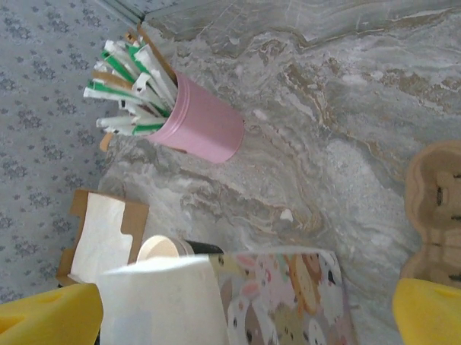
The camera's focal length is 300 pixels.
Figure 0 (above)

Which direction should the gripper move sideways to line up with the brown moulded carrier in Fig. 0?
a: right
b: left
a
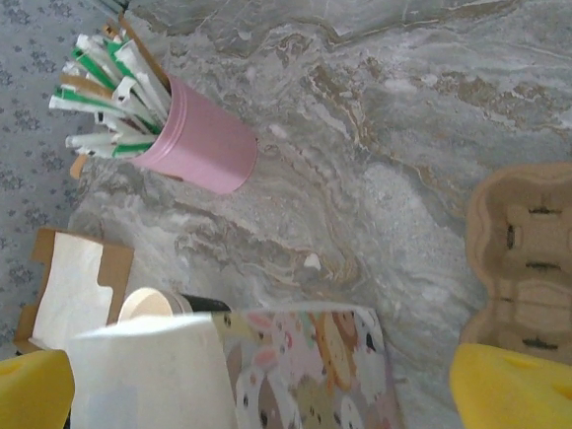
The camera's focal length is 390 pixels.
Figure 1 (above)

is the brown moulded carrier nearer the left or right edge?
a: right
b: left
a
